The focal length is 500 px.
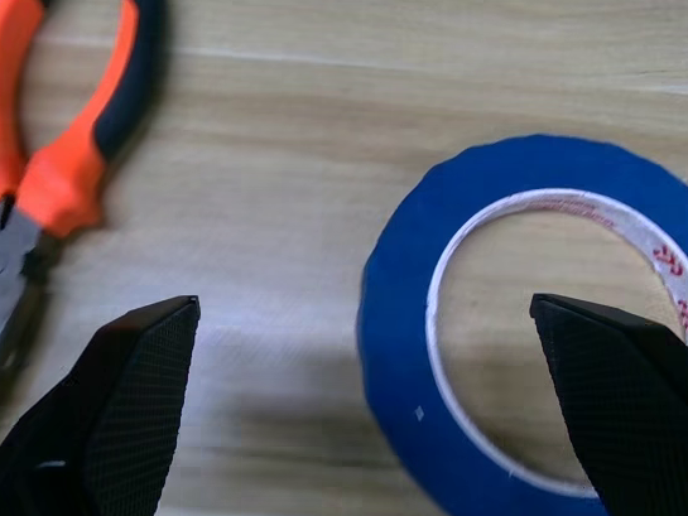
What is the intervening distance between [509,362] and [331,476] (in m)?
0.060

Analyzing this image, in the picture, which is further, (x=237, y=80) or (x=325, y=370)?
(x=237, y=80)

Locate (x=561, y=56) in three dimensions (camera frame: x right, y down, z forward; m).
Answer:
(0.076, -0.071, 0.178)

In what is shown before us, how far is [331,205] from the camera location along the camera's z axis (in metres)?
0.154

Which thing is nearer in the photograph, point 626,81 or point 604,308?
point 604,308

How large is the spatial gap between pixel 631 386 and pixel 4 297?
0.452 feet

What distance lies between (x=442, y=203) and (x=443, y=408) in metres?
0.058

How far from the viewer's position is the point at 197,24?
16.7 centimetres

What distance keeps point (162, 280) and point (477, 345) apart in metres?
0.093

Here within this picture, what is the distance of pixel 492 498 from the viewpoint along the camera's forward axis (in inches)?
5.06

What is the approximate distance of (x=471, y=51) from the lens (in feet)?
0.573

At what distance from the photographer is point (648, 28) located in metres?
0.185

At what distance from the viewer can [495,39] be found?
0.177 meters

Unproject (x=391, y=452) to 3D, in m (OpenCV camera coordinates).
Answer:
(0.013, 0.053, 0.135)

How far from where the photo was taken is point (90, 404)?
61 millimetres

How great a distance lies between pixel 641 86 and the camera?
17.8cm

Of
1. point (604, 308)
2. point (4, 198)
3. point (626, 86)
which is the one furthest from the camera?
point (626, 86)
